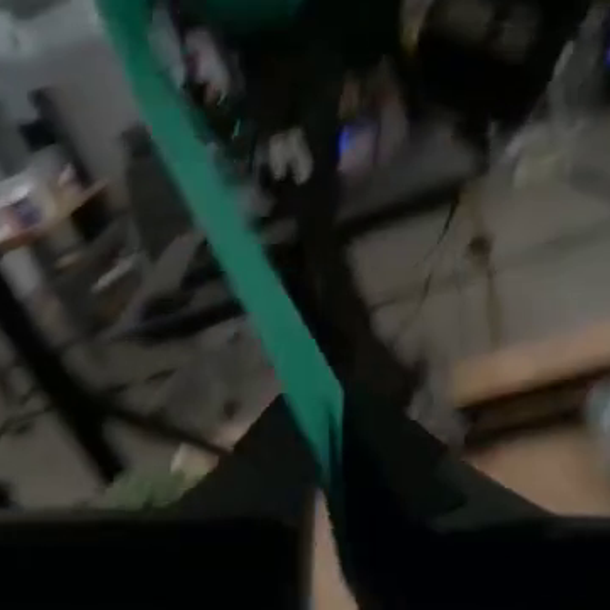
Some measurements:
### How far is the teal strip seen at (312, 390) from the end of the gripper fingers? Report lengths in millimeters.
16 mm.

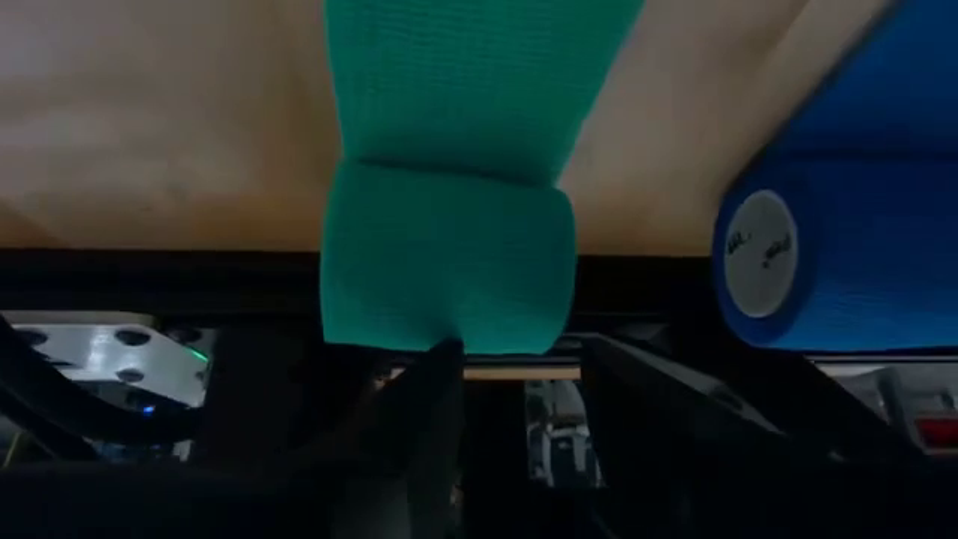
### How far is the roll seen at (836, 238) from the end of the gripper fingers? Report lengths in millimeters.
68 mm.

